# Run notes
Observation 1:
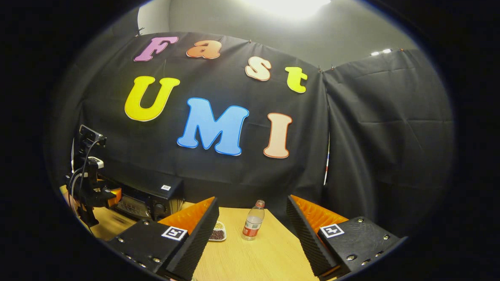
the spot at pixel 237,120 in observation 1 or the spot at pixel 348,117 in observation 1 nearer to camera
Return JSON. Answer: {"answer": "spot at pixel 237,120 in observation 1"}
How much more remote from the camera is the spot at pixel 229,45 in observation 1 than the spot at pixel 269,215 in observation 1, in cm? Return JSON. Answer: {"answer_cm": 11.9}
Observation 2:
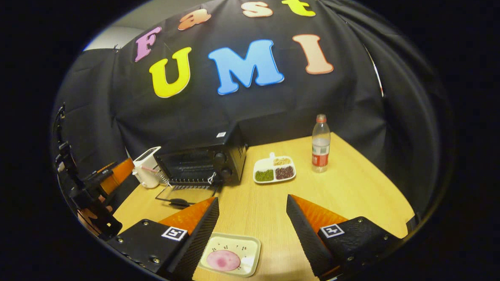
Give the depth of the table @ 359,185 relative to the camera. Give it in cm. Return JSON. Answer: {"answer_cm": 30.1}
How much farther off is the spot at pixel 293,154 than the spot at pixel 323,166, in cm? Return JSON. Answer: {"answer_cm": 17.8}
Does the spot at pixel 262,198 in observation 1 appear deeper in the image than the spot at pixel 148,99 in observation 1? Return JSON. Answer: {"answer": true}
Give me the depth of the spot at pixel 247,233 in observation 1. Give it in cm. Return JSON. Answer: {"answer_cm": 39.1}
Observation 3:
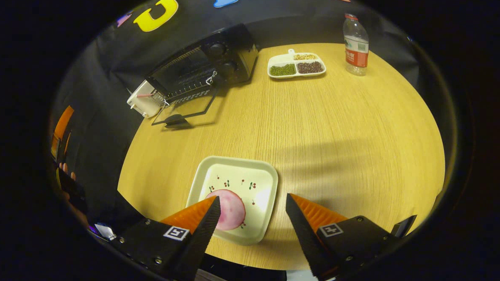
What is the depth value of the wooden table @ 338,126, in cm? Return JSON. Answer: {"answer_cm": 19.5}
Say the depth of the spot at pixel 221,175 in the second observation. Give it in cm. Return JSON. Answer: {"answer_cm": 44.9}
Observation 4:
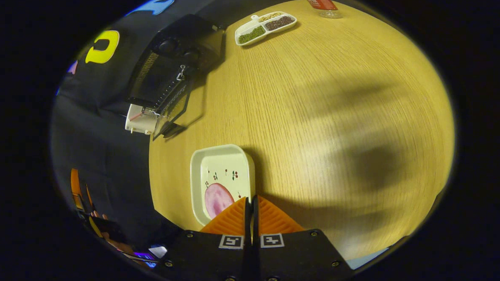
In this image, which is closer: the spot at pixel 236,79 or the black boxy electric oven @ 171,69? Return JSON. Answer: {"answer": "spot at pixel 236,79"}
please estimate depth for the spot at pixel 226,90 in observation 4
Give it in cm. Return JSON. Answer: {"answer_cm": 24.0}
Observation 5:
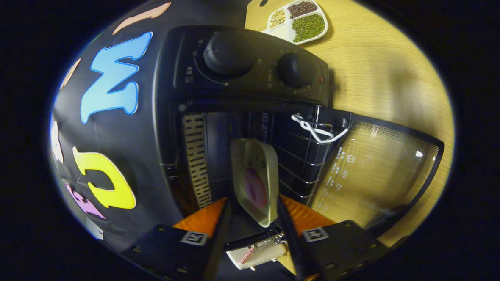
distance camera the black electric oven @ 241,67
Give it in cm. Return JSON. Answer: {"answer_cm": 7.5}
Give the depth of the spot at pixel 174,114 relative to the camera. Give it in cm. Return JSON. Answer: {"answer_cm": 7.7}
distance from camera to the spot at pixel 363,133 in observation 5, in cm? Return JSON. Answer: {"answer_cm": 11.2}
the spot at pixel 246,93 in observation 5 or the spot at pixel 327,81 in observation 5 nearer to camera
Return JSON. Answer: {"answer": "spot at pixel 246,93 in observation 5"}
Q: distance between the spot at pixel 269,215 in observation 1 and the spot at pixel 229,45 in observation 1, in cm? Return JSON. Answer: {"answer_cm": 129.5}
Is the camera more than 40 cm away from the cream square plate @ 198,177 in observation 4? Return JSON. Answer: {"answer": false}
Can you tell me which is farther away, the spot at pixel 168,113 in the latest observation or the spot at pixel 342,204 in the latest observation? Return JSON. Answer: {"answer": "spot at pixel 342,204 in the latest observation"}
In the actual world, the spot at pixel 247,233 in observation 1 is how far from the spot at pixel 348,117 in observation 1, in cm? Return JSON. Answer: {"answer_cm": 104.3}
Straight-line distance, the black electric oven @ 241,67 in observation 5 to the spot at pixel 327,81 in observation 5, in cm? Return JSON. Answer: {"answer_cm": 11.4}
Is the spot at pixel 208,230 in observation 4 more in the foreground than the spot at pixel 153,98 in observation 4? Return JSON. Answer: {"answer": true}
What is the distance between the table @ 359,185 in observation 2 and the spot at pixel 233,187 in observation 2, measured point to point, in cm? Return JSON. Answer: {"answer_cm": 44.0}
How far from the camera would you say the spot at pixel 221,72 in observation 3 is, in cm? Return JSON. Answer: {"answer_cm": 30.8}
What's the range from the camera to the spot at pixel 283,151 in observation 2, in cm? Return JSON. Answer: {"answer_cm": 64.3}
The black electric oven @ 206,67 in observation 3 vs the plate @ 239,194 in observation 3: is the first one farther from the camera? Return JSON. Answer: {"answer": true}
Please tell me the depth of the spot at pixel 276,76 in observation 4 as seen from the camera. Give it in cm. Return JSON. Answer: {"answer_cm": 17.5}
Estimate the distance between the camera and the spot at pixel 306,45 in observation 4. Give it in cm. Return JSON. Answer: {"answer_cm": 14.8}
